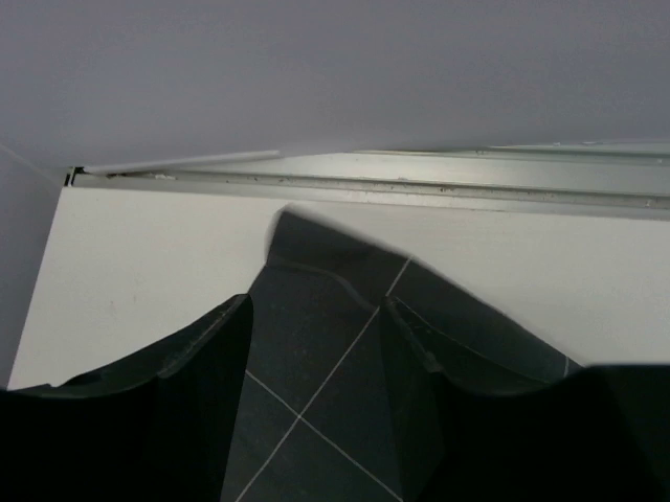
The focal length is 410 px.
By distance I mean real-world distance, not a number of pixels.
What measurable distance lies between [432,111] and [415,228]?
2.78 inches

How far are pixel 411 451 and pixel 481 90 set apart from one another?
0.606 ft

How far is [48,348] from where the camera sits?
11.55 inches

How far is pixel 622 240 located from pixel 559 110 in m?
0.084

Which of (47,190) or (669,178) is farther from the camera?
(47,190)

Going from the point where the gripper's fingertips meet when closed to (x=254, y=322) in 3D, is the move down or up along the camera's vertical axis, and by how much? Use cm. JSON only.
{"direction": "down", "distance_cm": 2.5}

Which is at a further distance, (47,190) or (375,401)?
(47,190)

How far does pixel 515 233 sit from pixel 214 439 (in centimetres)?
21.0

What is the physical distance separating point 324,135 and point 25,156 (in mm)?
254

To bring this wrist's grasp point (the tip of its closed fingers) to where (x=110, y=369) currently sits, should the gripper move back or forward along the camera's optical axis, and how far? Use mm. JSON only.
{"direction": "back", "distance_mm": 70}

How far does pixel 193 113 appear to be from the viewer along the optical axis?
0.263 meters

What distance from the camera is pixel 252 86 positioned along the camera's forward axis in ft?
0.749

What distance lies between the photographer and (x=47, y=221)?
33.3 centimetres

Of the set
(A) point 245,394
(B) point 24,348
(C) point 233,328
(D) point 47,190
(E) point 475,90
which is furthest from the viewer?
(D) point 47,190

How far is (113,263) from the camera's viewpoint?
299mm

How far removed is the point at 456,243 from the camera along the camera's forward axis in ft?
0.826

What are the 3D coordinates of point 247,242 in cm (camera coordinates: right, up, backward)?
(-5.7, 1.1, -28.1)

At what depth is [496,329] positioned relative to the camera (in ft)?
0.774

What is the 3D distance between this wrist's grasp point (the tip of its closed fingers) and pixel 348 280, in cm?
11.1

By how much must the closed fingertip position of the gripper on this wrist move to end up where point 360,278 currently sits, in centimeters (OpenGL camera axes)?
(2.4, 0.4, -10.8)

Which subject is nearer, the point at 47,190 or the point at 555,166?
the point at 555,166

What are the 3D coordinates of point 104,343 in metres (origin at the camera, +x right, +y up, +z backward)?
(-0.159, -0.060, -0.285)

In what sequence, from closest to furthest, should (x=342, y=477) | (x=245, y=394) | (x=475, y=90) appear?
(x=475, y=90)
(x=342, y=477)
(x=245, y=394)

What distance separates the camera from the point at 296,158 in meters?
0.295

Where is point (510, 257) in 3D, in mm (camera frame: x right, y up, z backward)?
(107, 0, -244)

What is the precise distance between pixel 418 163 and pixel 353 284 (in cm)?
9.3

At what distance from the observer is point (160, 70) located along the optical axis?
222mm
